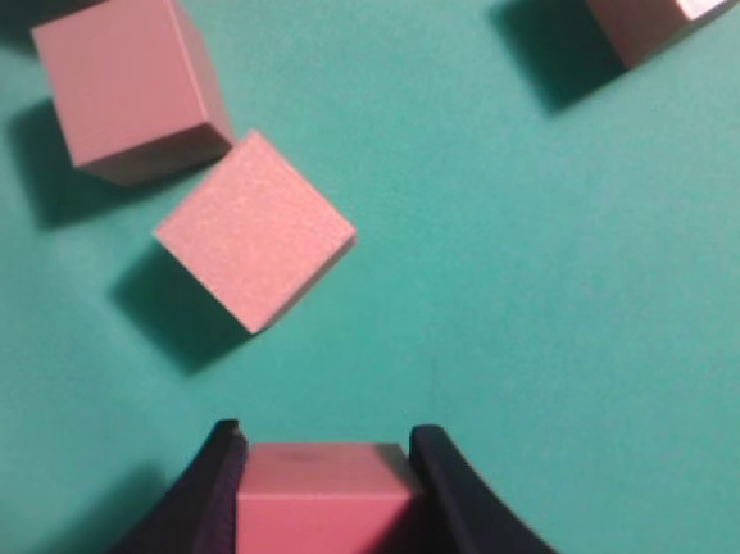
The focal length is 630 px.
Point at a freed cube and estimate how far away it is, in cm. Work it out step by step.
Position in the image: (331, 512)
Edge pixels: (236, 528), (421, 528)
Size in the image = 421 − 236 = 185 px
Physical size ≈ 2.9 cm
Depth = focal length × physical size / size in the image = 630 × 2.9 / 185 = 9.9 cm
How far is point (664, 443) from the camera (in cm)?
15.7
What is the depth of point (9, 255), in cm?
16.5
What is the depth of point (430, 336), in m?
0.159
